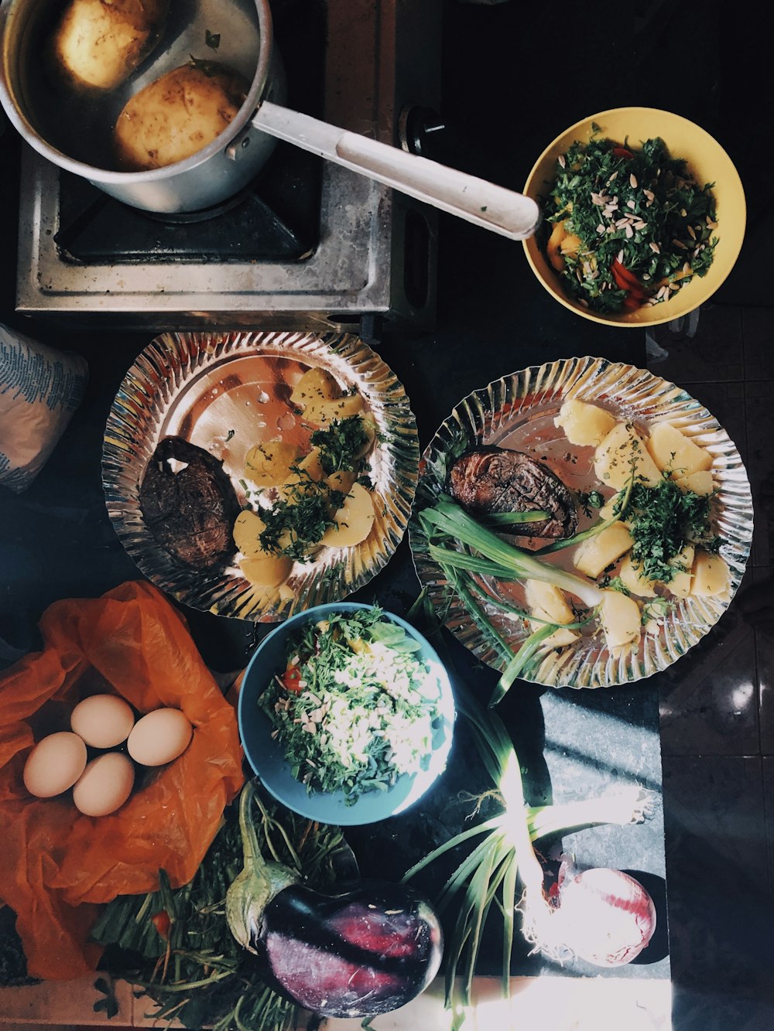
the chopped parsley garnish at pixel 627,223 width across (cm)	13.0
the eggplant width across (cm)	10.6
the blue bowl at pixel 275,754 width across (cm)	16.9
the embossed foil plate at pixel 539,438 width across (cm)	26.2
